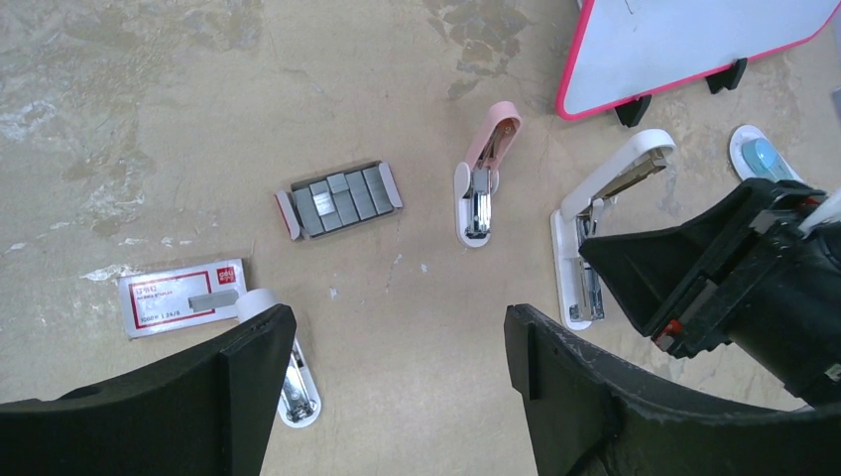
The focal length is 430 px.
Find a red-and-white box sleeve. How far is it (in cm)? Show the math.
Position in the image: (182, 297)
Edge pixels: (178, 267), (188, 326)
Apparent size = sqrt((188 - 178)**2 + (326 - 267)**2) = 60 px
Physical size ~ 3.6 cm
Distance from the camera = focal length * physical size / apparent size = 430 * 3.6 / 60 = 25.8 cm
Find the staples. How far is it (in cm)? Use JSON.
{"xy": [340, 199], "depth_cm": 30.4}
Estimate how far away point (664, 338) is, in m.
0.227
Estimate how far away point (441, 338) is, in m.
0.330
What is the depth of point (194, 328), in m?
0.272
